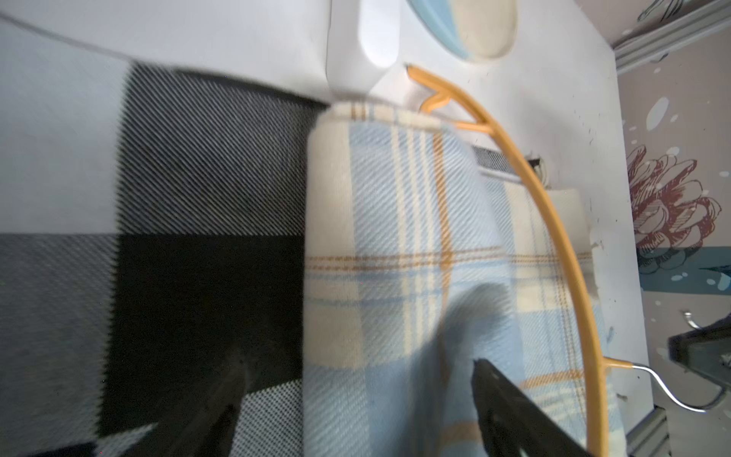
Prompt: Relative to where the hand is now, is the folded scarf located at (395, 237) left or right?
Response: Right

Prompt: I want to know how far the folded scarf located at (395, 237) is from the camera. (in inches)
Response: 4.8 in

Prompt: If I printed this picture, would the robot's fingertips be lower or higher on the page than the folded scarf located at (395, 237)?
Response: Lower

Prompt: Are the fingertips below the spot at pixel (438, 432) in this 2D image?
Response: No

